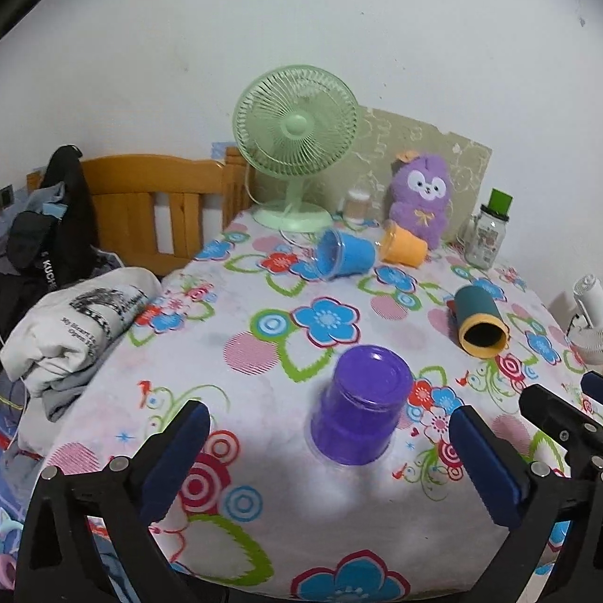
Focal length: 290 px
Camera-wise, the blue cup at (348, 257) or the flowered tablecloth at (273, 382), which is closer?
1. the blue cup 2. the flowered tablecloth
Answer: 2.
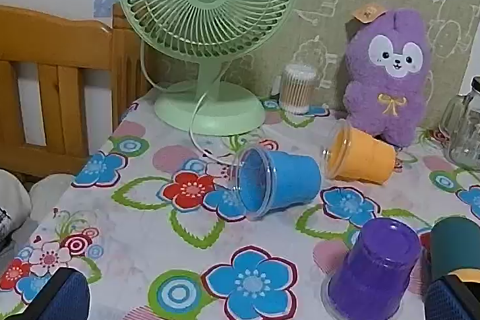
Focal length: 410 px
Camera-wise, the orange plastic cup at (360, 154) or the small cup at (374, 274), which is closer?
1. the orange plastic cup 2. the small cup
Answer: 2.
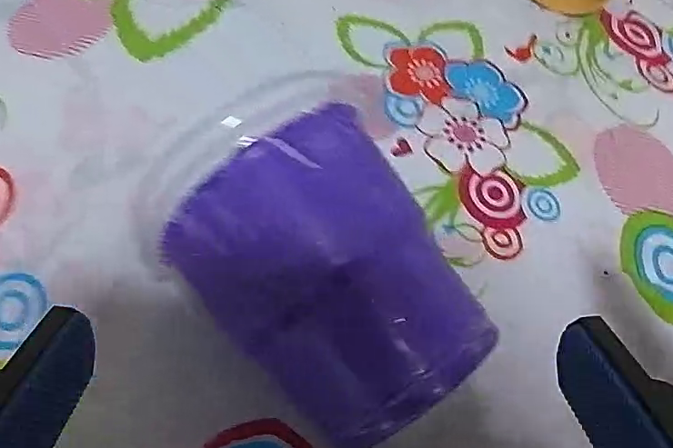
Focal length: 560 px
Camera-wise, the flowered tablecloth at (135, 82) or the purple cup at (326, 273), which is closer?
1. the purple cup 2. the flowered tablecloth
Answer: 1.
